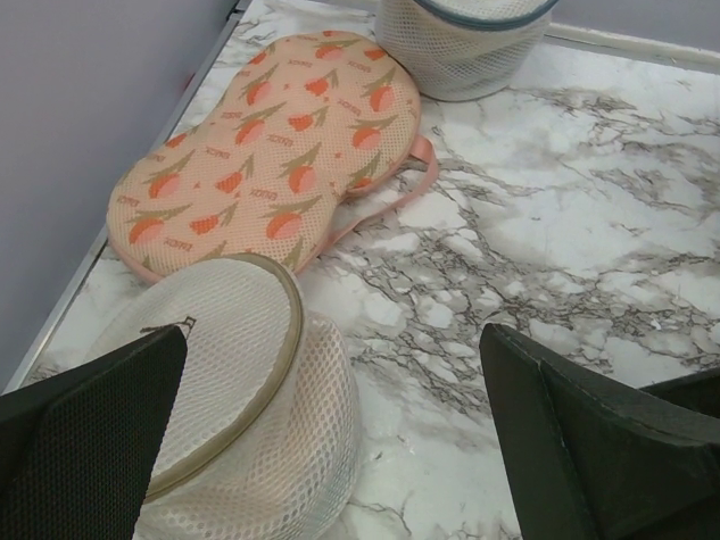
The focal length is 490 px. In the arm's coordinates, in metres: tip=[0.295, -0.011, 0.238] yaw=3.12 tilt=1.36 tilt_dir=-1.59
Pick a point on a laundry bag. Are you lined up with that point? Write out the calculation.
Laundry bag: at (223, 368)
Spot straight below the gripper: (344, 428)
Error right in the image ≈ -0.063 m
Error up in the image ≈ 0.024 m
Image right, in the arm's axes = (cos(yaw), sin(yaw)) = (cos(3.12), sin(3.12)) = (-1.000, 0.022)
Image up, in the arm's axes = (-sin(yaw), cos(yaw)) = (-0.022, -1.000)
Move = error right × image right + error up × image up = -0.063 × (-1.000, 0.022) + 0.024 × (-0.022, -1.000) = (0.062, -0.025) m
Goal = tip + move = (0.295, -0.011) + (0.062, -0.025) = (0.357, -0.036) m
Length of the move = √(0.062² + (-0.025)²) = 0.067 m
Lined up (within 0.02 m)? 0.067 ≥ 0.02, so no
